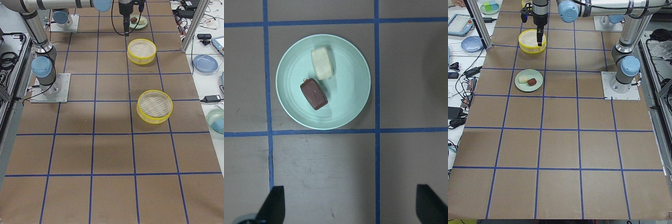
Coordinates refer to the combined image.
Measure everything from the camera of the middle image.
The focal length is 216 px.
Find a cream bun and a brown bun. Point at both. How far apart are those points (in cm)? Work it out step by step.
Cream bun: at (322, 63), depth ≈ 42.8 cm
Brown bun: at (313, 93), depth ≈ 43.3 cm
Difference across the image ≈ 6.1 cm
Depth difference = 43.3 - 42.8 = 0.5 cm
Straight-line distance = √(difference across the image² + depth difference²) = √(6.1² + 0.5²) = 6.1 cm
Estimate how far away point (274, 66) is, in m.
0.475
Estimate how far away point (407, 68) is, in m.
0.469
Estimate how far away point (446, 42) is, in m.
0.464
